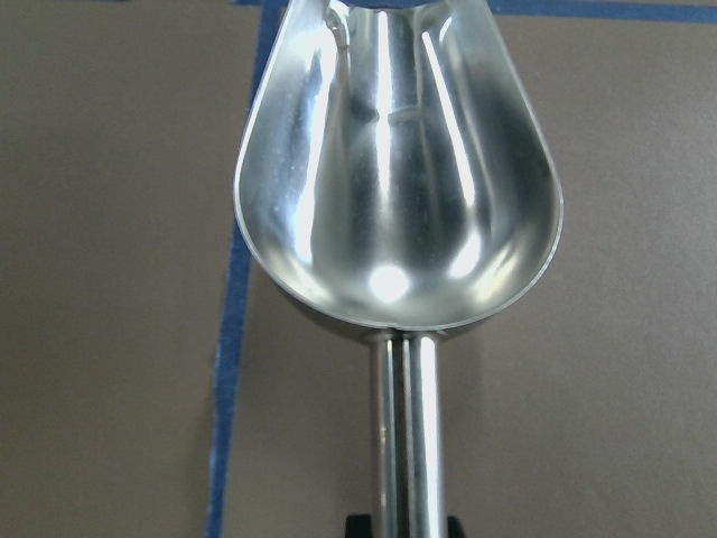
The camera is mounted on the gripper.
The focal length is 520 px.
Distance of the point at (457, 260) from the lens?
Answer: 18 cm
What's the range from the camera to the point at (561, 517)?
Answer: 20 cm
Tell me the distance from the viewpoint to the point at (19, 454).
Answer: 21 cm
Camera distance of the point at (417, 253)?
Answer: 19 cm
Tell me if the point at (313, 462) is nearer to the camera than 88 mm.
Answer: Nope
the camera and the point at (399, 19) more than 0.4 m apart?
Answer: Nope
